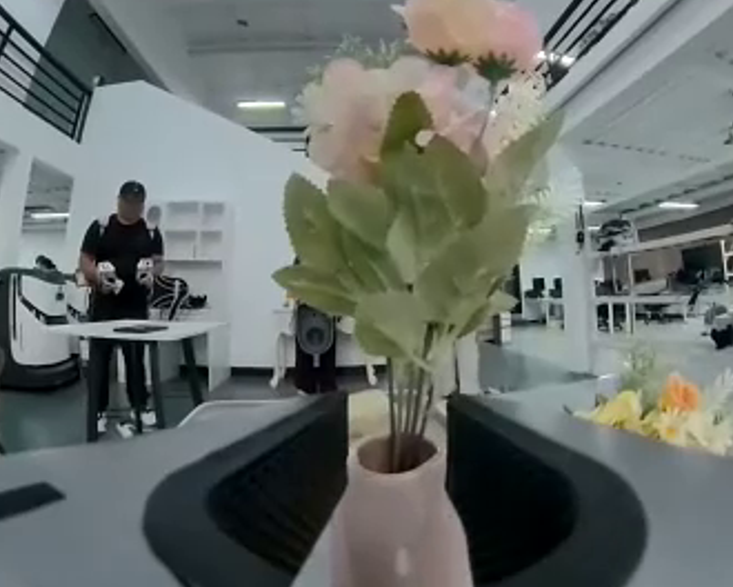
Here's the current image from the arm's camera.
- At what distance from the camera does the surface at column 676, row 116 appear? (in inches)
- 83.5 inches from the camera.
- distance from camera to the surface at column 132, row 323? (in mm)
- I'd estimate 1464 millimeters.
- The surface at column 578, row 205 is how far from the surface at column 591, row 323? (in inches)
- Looks like 41.4 inches.
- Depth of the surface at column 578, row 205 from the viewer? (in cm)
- It's 258.7 centimeters away.
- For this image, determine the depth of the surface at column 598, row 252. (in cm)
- That's 236.0 centimeters.
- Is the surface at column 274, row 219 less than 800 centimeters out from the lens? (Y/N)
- Y
